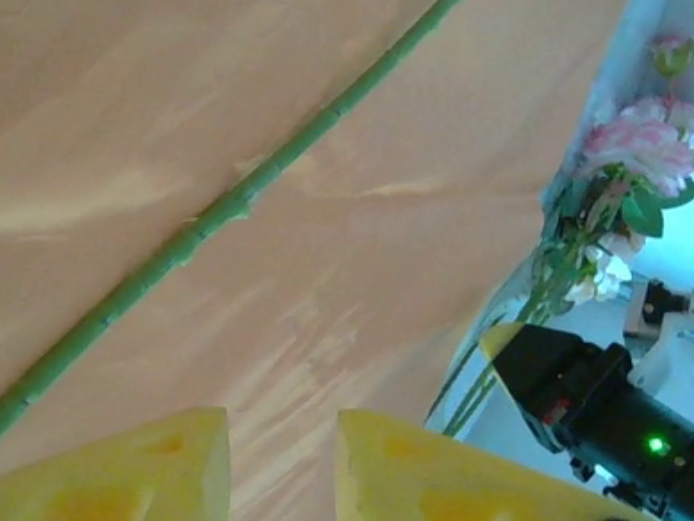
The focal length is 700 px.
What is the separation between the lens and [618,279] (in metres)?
0.62

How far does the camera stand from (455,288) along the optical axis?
0.40 m

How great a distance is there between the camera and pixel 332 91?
17.9cm

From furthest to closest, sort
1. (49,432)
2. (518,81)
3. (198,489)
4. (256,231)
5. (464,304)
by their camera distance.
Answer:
(464,304) > (518,81) > (256,231) > (49,432) > (198,489)

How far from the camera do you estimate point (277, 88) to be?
157 millimetres

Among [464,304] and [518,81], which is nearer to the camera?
[518,81]

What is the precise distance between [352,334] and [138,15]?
0.629 ft

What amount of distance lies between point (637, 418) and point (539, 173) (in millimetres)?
149

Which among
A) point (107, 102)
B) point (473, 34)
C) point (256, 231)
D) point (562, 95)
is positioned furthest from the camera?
point (562, 95)

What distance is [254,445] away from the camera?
252 millimetres

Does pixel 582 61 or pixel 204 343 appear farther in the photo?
pixel 582 61

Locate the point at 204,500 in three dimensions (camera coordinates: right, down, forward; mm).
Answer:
(-15, 25, 73)

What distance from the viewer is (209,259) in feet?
0.55

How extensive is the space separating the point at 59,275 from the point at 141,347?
0.04 metres

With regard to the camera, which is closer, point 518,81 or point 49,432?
point 49,432

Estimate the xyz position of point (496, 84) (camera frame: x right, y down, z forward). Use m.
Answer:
(0.061, -0.072, 0.290)

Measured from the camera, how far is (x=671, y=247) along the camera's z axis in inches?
31.17

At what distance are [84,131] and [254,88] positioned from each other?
0.150 feet

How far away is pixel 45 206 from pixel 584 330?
2.780ft

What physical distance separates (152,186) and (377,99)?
88 mm

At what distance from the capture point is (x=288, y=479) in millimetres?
307

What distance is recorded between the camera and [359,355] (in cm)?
30.9

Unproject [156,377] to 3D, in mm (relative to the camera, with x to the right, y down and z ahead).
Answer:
(-48, 29, 172)
